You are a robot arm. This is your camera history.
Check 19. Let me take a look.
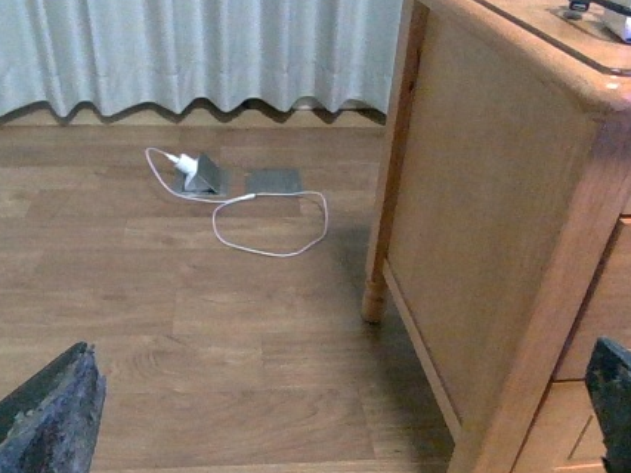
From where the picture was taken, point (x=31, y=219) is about 1139 millimeters away.
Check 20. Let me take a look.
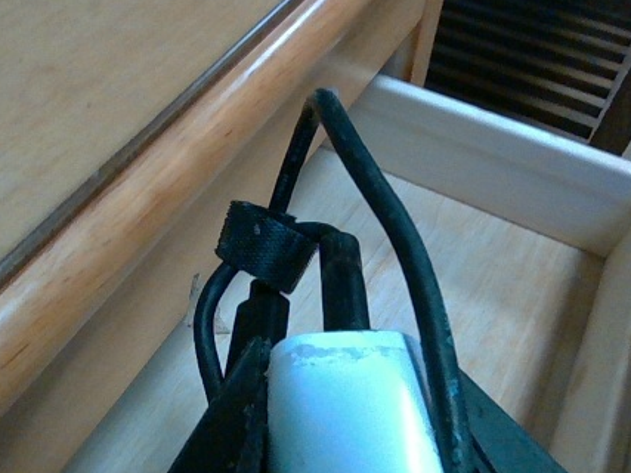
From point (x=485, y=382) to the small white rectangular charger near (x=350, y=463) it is 236 millimeters.
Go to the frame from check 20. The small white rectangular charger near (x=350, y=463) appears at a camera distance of 69 millimeters.
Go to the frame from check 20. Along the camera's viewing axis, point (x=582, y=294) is 321 millimeters out.
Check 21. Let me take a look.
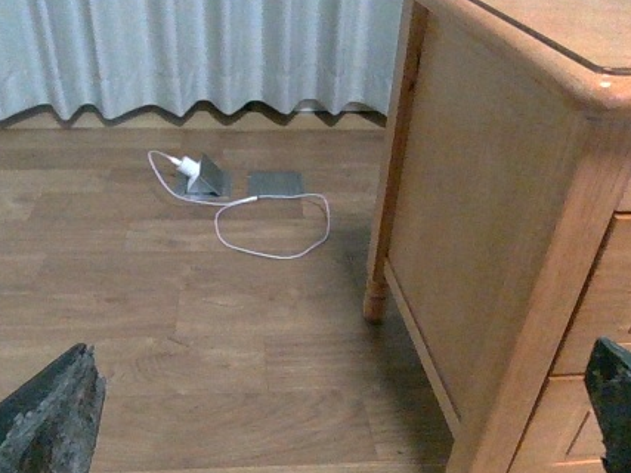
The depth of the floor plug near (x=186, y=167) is 1324 millimeters.
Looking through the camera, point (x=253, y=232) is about 1166 millimeters away.
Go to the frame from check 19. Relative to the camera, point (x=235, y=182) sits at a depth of 1333 millimeters.
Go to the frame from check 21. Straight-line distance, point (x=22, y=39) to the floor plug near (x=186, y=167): 568 millimeters.
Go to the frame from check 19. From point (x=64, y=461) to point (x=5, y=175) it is 1381 millimeters.
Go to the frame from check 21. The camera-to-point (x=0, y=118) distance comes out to 1518 millimeters.
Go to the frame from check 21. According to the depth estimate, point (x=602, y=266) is 416 millimeters from the camera.
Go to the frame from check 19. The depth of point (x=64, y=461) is 86 millimeters.
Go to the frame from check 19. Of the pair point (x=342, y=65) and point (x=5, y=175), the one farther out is point (x=342, y=65).
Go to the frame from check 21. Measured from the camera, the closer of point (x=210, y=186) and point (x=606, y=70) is point (x=606, y=70).
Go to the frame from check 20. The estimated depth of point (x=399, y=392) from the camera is 75 millimeters.
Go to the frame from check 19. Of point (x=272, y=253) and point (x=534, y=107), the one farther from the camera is point (x=272, y=253).
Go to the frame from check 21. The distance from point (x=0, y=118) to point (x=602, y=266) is 1547 millimeters.
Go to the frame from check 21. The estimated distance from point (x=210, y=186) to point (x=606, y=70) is 1038 millimeters.
